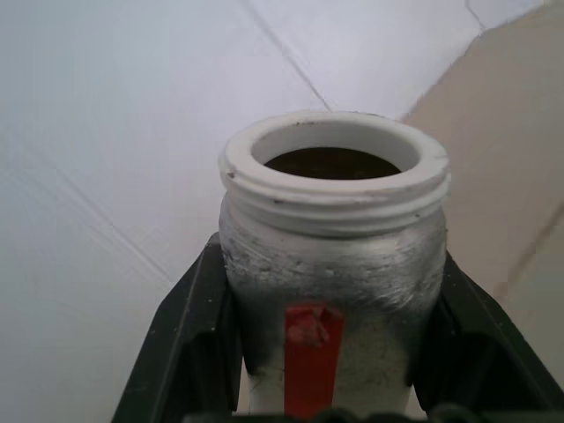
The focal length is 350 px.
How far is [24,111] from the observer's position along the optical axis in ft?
1.640

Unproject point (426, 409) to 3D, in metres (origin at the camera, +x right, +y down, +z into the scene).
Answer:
(0.030, 0.041, 0.071)

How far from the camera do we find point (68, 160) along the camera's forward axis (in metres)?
0.525

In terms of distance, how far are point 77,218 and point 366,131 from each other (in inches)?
22.76

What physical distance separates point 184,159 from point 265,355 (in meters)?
0.553

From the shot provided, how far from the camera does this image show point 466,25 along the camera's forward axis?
0.759m

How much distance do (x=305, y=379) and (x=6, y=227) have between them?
60.4 cm

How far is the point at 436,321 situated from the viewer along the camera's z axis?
0.217 ft

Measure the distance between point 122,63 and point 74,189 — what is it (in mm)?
210

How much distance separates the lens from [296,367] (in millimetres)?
66

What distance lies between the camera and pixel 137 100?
0.549 m

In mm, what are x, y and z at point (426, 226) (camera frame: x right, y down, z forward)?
(24, 2, 58)

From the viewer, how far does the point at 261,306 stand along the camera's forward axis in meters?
0.063

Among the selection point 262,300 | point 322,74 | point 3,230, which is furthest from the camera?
point 322,74

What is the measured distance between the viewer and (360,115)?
0.235 ft

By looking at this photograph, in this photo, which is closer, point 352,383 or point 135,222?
point 352,383

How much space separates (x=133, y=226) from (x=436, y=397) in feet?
1.866

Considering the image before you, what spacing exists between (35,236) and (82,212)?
0.074 m

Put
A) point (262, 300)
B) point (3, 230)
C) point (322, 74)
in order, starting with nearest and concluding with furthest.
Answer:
point (262, 300)
point (3, 230)
point (322, 74)

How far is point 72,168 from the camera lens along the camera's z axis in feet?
1.730

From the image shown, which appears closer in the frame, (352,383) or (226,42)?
(352,383)

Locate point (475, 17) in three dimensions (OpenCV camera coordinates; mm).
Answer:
(432, -442, 765)
